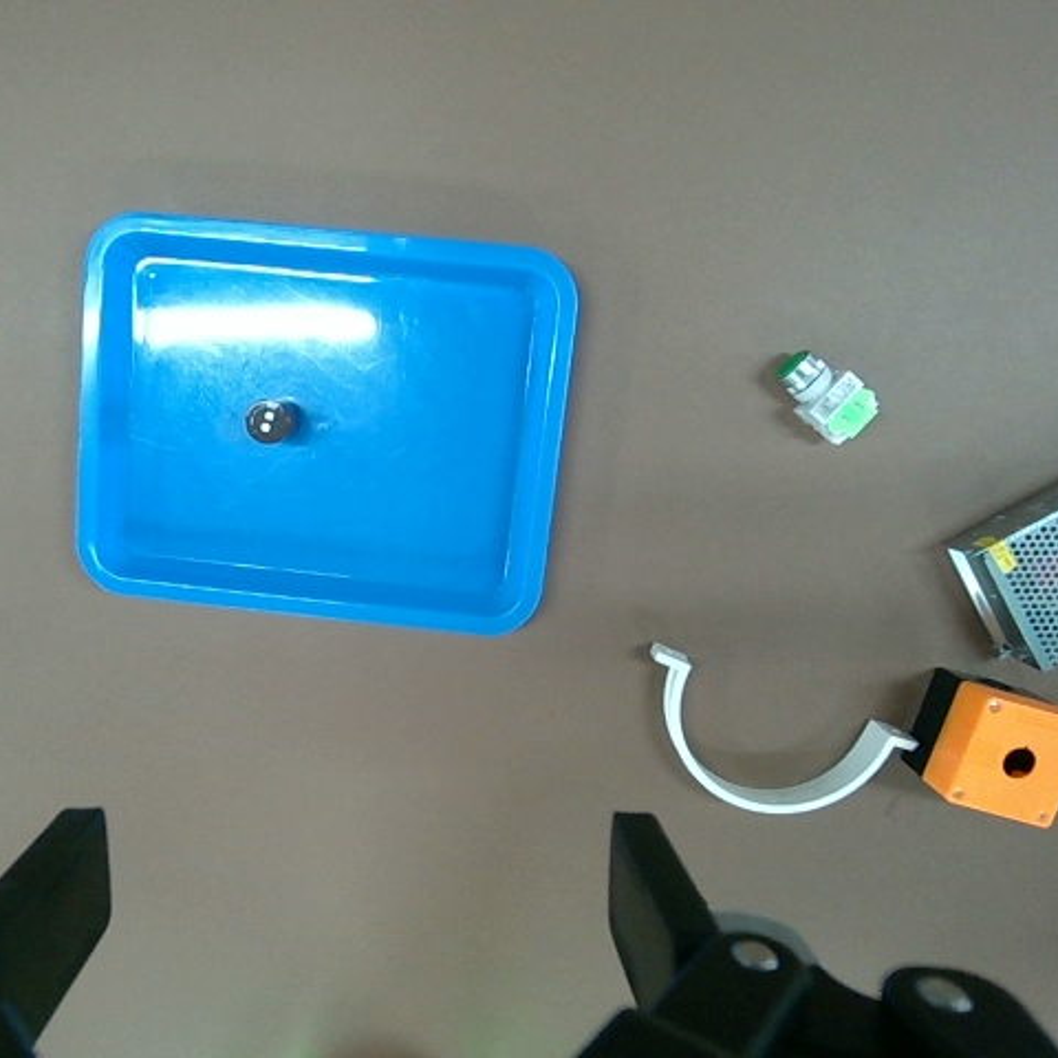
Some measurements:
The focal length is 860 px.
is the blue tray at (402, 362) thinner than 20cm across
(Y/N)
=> N
